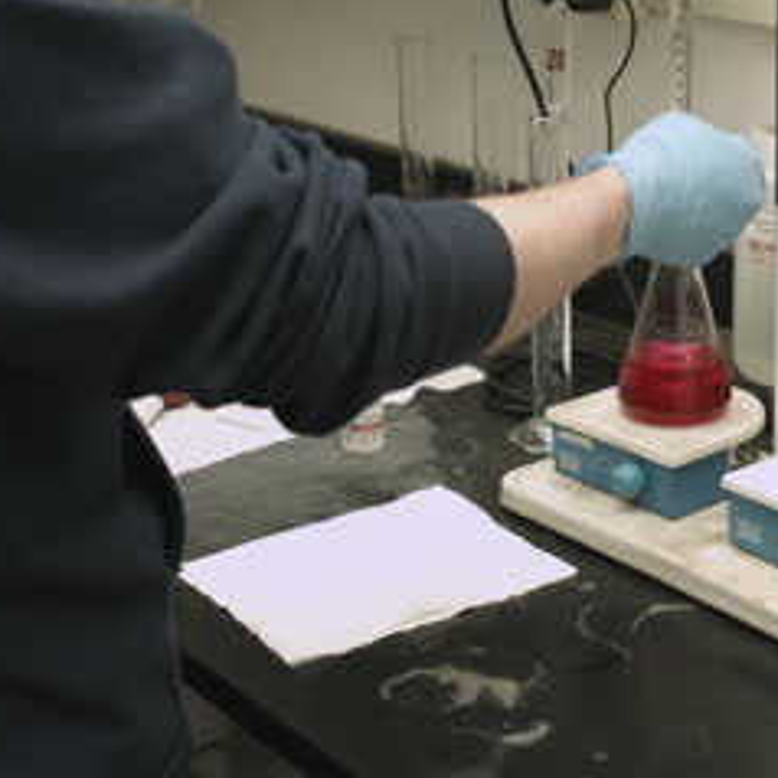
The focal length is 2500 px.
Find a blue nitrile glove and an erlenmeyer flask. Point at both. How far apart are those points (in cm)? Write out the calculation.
Blue nitrile glove: pixel (684, 187), depth ≈ 176.2 cm
Erlenmeyer flask: pixel (675, 354), depth ≈ 193.3 cm
Offset across the image ≈ 11.8 cm
Depth offset = 193.3 − 176.2 = 17.1 cm
Straight-line distance = √(offset across the image² + depth offset²) = √(11.8² + 17.1²) = 20.8 cm
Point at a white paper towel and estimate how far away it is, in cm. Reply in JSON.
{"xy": [371, 573], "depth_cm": 189.5}
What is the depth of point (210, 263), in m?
1.43
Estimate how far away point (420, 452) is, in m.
2.13
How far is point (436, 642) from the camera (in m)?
1.80
